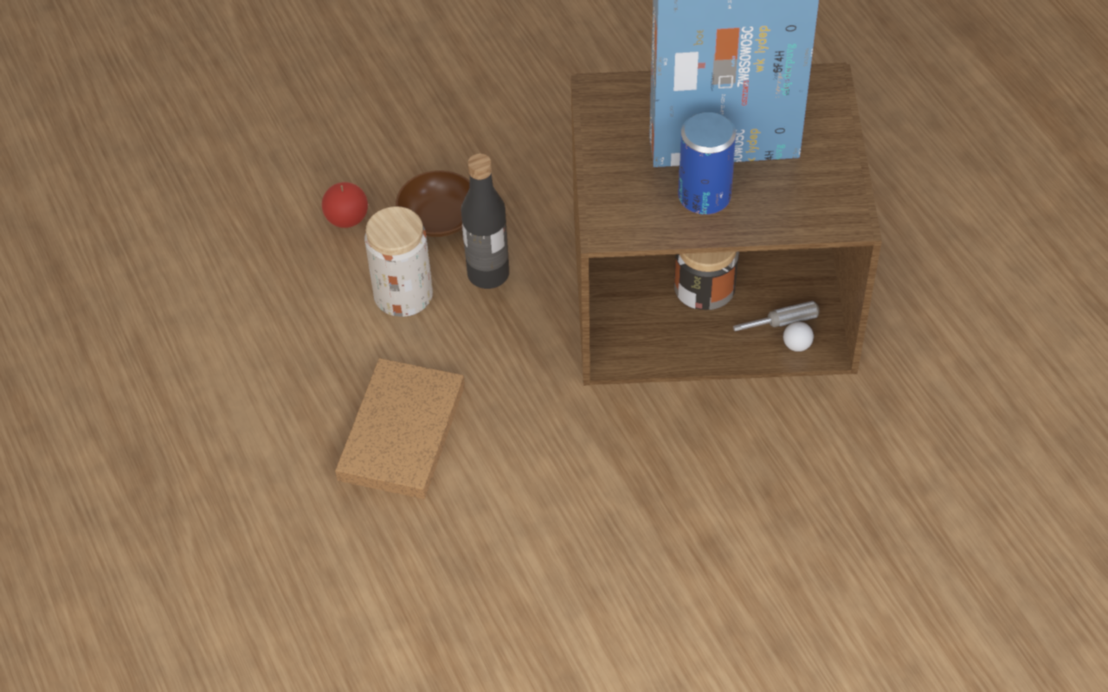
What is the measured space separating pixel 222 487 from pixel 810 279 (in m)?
0.853

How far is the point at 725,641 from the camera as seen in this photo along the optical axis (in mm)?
2317

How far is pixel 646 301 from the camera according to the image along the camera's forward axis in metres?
2.620

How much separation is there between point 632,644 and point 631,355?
1.419 feet

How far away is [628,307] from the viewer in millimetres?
2614

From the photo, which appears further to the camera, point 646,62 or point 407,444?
point 646,62

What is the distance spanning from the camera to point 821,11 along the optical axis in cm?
296.3

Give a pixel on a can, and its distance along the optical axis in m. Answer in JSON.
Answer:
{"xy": [706, 163], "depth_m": 2.273}

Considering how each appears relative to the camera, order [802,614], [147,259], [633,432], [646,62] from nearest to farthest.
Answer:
[802,614] < [633,432] < [147,259] < [646,62]

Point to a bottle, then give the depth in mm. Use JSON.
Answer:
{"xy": [484, 227], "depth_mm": 2544}

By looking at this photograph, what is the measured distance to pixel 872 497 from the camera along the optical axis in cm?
243.4

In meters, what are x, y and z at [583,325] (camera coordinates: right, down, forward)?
(0.038, -0.026, 2.441)

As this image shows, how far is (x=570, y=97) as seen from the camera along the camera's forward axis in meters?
2.866

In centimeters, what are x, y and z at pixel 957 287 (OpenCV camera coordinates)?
(56.1, -8.1, 263.3)

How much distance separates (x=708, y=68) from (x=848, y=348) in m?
0.491

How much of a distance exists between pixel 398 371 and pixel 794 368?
0.531m

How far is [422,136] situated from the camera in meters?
2.825

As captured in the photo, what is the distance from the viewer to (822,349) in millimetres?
2564

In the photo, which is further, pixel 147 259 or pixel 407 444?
pixel 147 259
